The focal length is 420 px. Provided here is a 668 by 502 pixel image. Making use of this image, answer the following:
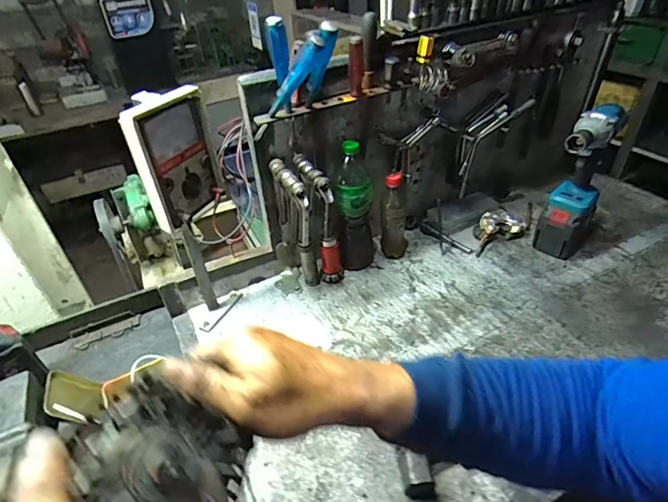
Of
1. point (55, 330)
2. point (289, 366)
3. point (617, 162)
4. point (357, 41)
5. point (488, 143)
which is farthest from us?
point (617, 162)

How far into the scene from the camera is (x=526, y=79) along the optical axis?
2.880 ft

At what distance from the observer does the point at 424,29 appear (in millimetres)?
736

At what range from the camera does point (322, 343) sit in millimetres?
737

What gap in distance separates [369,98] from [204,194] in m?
0.322

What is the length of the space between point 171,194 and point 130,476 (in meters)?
0.451

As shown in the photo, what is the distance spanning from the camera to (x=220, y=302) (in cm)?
82.5

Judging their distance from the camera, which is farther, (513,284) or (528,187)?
(528,187)

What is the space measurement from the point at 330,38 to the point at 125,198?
68.1cm

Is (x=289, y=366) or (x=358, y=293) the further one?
(x=358, y=293)

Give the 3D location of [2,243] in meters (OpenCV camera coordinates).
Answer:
(-0.619, -0.015, 0.778)

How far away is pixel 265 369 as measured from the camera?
0.897 feet

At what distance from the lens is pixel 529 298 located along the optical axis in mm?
782

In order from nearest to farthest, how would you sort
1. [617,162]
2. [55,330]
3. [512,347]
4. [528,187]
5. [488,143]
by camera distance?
[512,347] → [55,330] → [488,143] → [528,187] → [617,162]

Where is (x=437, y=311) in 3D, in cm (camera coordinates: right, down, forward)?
(19.3, 11.3, 77.6)

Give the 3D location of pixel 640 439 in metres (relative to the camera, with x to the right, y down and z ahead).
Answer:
(0.213, 0.131, 0.290)

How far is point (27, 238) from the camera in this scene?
1074 millimetres

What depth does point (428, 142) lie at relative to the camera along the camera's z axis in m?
0.847

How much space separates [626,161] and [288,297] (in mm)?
1563

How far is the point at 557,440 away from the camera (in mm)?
313

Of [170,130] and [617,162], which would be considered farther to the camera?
[617,162]

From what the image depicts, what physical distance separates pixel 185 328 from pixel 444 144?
0.631 m

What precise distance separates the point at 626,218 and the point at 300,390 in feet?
3.259
